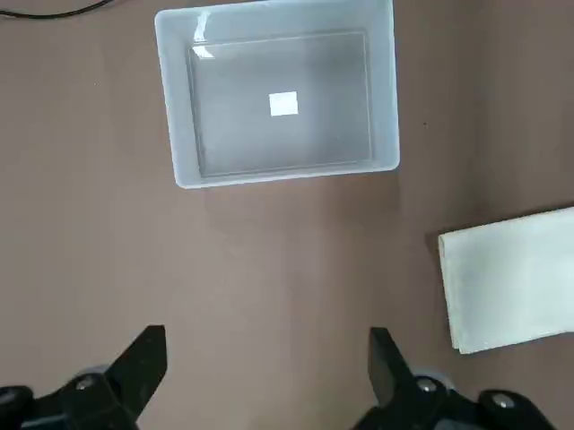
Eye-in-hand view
Question: distance from camera to the box at [279, 175]?
A. 185.0 cm
B. 342.2 cm
C. 100.0 cm
D. 54.0 cm
Answer: D.

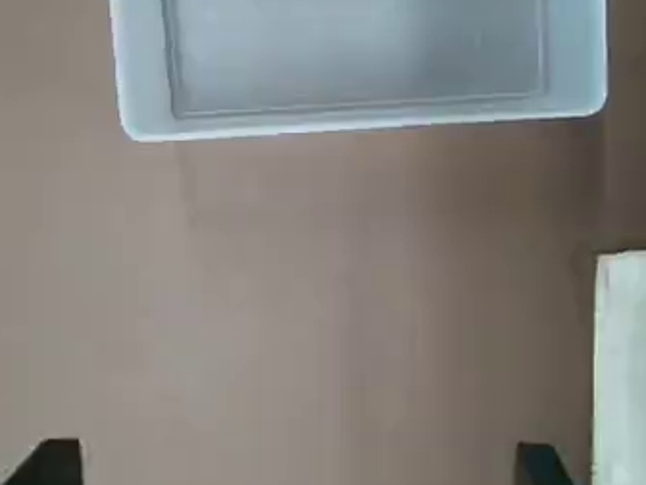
Question: distance from camera to point [99, 120]?
A. 59.5 cm
B. 27.5 cm
C. 5.8 cm
D. 12.7 cm
Answer: A.

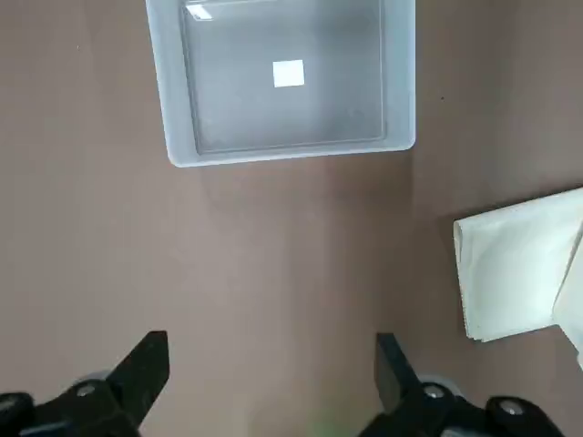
Question: distance from camera to the box at [174, 109]?
A. 48.5 cm
B. 29.8 cm
C. 79.1 cm
Answer: A.

